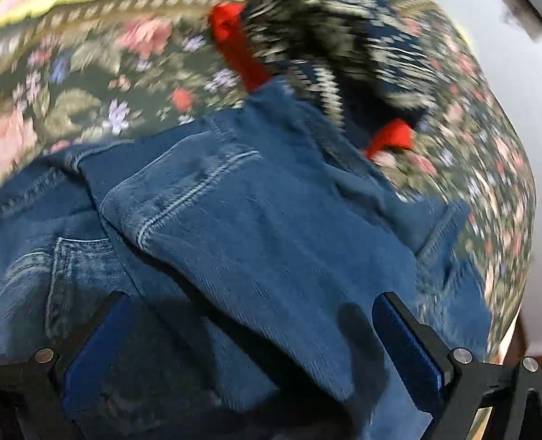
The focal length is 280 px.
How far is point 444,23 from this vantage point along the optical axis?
0.425 m

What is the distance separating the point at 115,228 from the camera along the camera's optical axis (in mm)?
145

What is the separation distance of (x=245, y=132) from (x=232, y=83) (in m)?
0.071

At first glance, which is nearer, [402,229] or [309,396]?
[309,396]

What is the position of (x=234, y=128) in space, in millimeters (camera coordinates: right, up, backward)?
(-29, 73, -218)

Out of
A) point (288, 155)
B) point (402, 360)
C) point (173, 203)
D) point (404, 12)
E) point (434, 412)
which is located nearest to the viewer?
point (434, 412)

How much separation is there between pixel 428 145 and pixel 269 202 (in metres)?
0.312

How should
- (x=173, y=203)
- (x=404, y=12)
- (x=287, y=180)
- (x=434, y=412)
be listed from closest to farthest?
(x=434, y=412) < (x=173, y=203) < (x=287, y=180) < (x=404, y=12)

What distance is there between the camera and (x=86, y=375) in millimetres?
61

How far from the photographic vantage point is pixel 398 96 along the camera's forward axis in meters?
0.193

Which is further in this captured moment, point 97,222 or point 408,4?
point 408,4

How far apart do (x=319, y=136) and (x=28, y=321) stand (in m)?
0.239

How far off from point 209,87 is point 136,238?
6.61 inches

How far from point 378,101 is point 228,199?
0.527 feet

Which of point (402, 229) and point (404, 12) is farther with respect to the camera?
point (404, 12)

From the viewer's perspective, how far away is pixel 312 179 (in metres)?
0.228

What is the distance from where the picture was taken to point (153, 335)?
0.403 ft

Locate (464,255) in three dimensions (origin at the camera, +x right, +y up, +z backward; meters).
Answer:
(0.209, -0.038, -0.251)

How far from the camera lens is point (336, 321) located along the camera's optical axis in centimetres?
12.2

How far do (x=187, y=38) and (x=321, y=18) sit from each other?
0.144 meters

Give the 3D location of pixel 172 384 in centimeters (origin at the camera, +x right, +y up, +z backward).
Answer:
(-4.5, -7.9, -11.2)

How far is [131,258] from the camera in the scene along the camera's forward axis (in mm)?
142

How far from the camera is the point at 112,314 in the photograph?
0.084m
